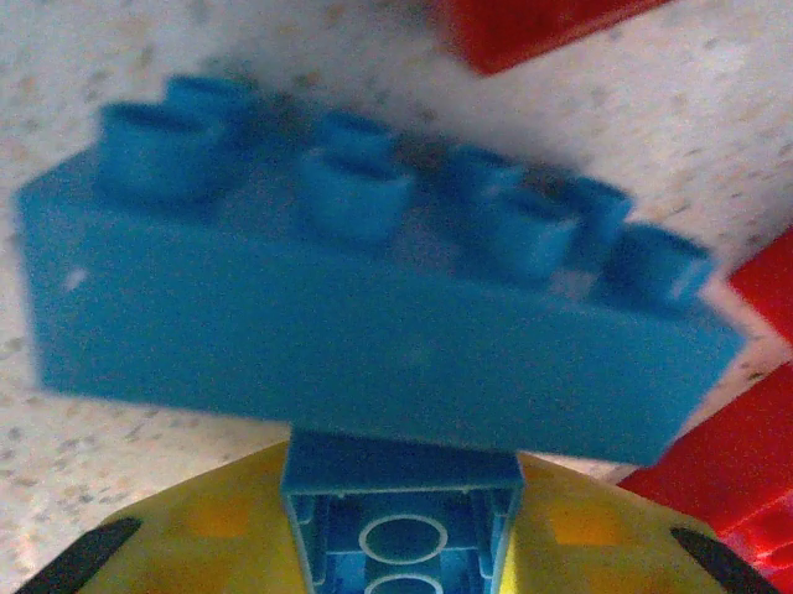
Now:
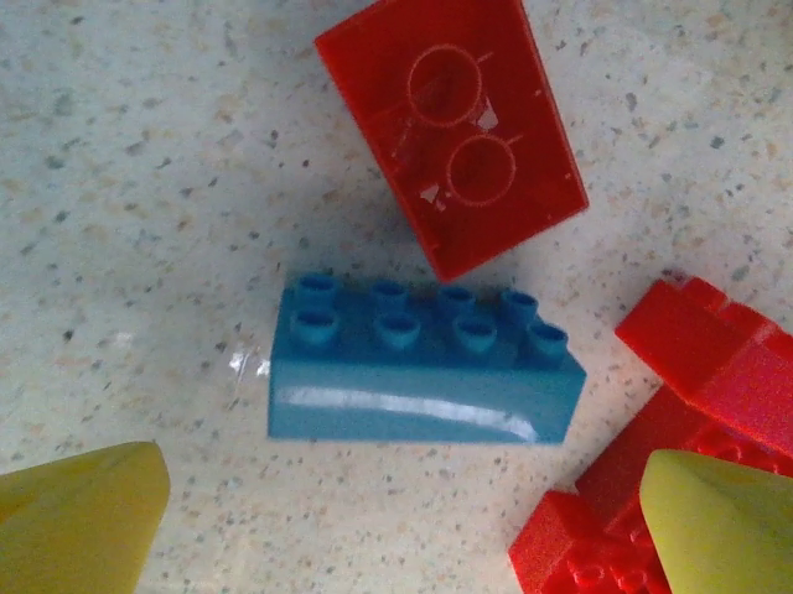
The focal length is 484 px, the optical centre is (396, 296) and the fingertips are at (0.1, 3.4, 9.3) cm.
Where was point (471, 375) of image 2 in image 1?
[510, 310]
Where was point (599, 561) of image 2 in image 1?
out of view
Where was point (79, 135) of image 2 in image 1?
out of view
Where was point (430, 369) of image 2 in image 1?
[421, 276]
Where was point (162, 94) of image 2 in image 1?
out of view
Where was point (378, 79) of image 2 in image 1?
out of view
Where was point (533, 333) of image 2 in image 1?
[645, 237]
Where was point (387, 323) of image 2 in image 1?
[335, 162]
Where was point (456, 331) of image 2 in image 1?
[486, 209]
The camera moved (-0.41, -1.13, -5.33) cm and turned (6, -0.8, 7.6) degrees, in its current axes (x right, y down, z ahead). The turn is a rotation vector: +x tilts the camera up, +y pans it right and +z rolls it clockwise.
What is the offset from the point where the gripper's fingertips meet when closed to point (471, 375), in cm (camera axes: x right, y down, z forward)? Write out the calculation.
Same point in image 1: (510, 310)
Lens distortion: small
Corrected for the turn = (510, 310) rotated by (-6, 0.8, -7.6) degrees = (522, 345)
Parallax in x = 522 - 471 = 51 px
Pixels from centre = 522 - 396 = 126 px
Depth = (focal length × move right - pixels from centre × move ahead) / parallax = (484 × (-0.41) - 126 × (-5.33)) / 51 = (-198.44 - (-671.58)) / 51 = 473.14 / 51 = 9.3 cm
Right of the camera = (x - centre x) × depth / focal length = (471 - 396) × 9.3 / 484 = 1.4 cm
Down from the camera = (y - centre y) × depth / focal length = (375 - 296) × 9.3 / 484 = 1.5 cm
Offset = (right, down, depth) - fingertips = (1.4, 1.5, 9.3) - (0.1, 3.4, 9.3) = (1.3, -1.9, 0.0) cm
Would the fingertips close on that exact spot? maybe
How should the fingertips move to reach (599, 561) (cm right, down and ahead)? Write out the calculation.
Same point in image 1: out of view, so can't triangulate
Depth by eye ≈ 14.3 cm
Right of the camera = (x - centre x) × depth / focal length = (599 - 396) × 14.3 / 484 = 6.0 cm
Down from the camera = (y - centre y) × depth / focal length = (561 - 296) × 14.3 / 484 = 7.8 cm
Offset = (right, down, depth) - fingertips = (6.0, 7.8, 14.3) - (0.1, 3.4, 9.3) = (5.9, 4.4, 5.0) cm
Would the fingertips close on that exact spot? no
